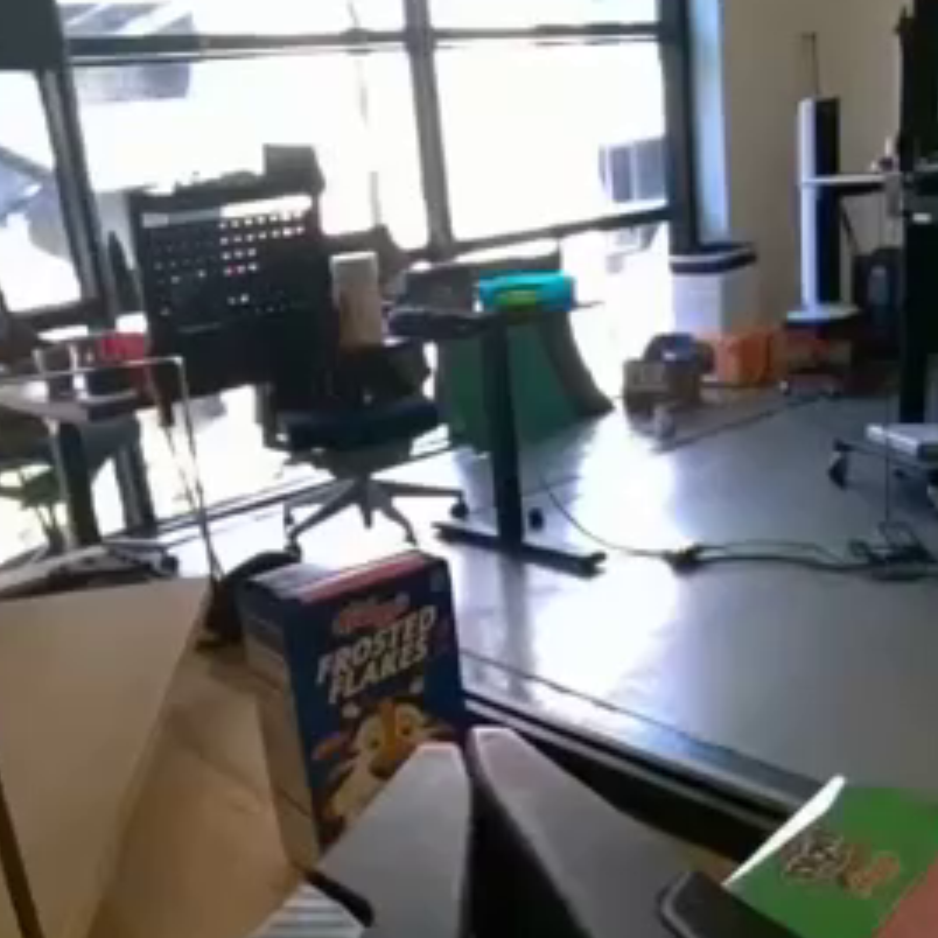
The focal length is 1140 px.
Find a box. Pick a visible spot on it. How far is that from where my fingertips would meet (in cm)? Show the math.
Where the fingertips would meet: pixel (470, 772), depth ~ 10.9 cm
Box: pixel (351, 628), depth ~ 41.6 cm
Ahead = object depth - fingertip depth = 41.6 - 10.9 = 30.7 cm
Right of the fingertips ~ -1.4 cm
Down from the fingertips ~ 0.0 cm
Straight-line distance = sqrt(ahead**2 + right**2 + down**2) = sqrt(30.7**2 + (-1.4)**2 + 0.0**2) = 30.7 cm
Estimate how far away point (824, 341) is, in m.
4.786
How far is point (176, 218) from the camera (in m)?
2.422
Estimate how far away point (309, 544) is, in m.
3.827
